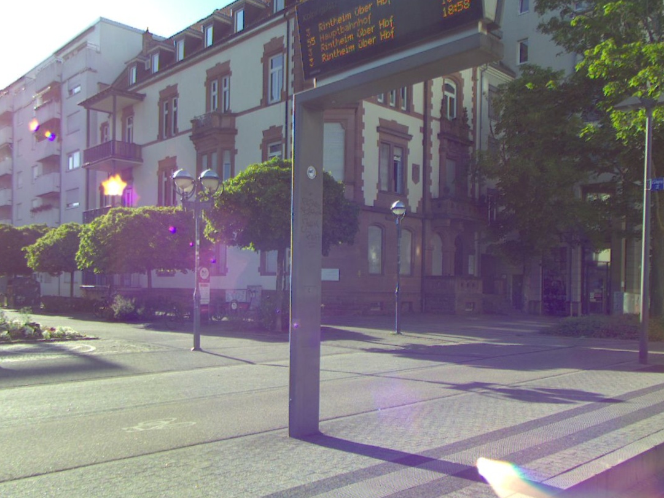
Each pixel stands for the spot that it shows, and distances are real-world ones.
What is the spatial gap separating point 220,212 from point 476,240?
67.5 ft

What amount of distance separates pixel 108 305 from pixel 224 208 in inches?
369

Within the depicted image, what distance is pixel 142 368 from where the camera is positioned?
1020 centimetres

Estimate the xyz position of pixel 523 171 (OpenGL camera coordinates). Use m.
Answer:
(8.84, 3.47, -30.32)

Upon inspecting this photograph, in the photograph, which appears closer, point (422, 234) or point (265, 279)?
point (265, 279)

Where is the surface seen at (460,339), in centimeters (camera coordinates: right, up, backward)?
(337, -235, -1668)

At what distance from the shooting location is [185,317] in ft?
79.4

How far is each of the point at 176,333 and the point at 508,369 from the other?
969 centimetres

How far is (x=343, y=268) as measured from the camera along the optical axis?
90.2 ft

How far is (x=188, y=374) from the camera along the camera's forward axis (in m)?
9.32

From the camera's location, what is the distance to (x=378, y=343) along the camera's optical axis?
15314 millimetres

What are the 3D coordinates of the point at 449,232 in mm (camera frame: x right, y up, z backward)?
(6001, 803, -32797)

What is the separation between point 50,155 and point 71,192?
576cm

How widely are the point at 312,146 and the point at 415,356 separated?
7.70 m

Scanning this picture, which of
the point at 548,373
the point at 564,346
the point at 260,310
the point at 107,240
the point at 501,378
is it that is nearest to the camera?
the point at 501,378

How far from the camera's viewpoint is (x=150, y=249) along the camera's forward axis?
22416mm

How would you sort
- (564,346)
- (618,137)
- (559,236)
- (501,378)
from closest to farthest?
(501,378) → (564,346) → (618,137) → (559,236)

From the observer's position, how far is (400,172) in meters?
30.7

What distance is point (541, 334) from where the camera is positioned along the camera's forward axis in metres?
18.9

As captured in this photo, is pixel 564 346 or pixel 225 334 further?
pixel 225 334

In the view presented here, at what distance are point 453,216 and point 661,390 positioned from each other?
82.3 ft

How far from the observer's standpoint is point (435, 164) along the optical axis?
31.9 meters

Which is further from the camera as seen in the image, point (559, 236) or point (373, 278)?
point (559, 236)
